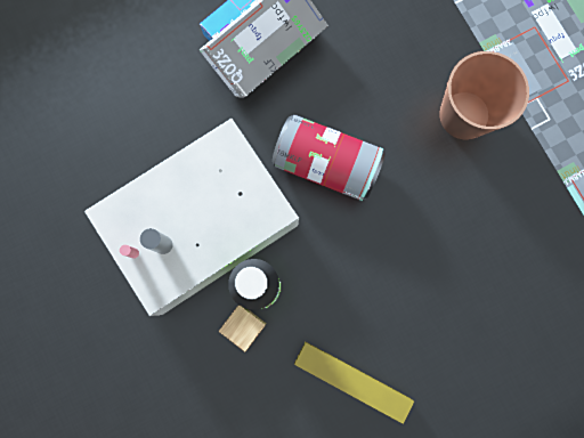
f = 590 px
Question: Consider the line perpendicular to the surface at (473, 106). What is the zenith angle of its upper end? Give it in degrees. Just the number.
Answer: 0

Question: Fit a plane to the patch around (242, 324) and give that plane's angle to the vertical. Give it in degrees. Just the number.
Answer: 90

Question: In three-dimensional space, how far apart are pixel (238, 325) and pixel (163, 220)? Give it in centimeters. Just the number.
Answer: 14.6

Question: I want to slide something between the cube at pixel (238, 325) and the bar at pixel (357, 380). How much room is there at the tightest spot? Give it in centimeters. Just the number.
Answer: 5.1

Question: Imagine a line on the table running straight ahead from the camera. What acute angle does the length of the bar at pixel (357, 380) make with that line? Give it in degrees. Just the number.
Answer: 65

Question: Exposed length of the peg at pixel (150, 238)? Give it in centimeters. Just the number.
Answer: 6.4

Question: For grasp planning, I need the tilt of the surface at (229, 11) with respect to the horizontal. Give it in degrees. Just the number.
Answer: 0

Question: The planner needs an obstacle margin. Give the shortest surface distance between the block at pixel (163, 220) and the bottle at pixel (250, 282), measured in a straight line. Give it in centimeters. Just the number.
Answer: 1.0

